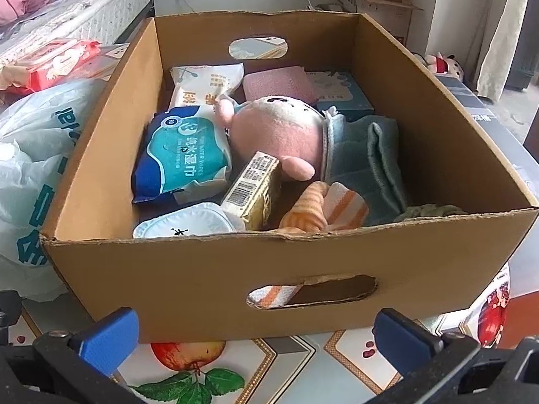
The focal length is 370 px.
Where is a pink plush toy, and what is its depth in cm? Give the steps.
Position in the image: (282, 133)
Endpoints: (229, 138), (323, 138)
Size in the image = 323 - 229 = 94 px
Physical size ≈ 8.5 cm
Depth = focal length × physical size / size in the image = 370 × 8.5 / 94 = 33.5 cm
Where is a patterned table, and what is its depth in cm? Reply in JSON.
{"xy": [300, 369], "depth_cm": 25.1}
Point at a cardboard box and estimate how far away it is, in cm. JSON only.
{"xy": [200, 280], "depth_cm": 19.8}
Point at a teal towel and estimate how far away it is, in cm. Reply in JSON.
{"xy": [379, 161], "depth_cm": 31.0}
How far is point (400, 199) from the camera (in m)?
0.303
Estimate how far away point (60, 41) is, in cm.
58.5
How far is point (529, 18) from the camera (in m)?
1.271
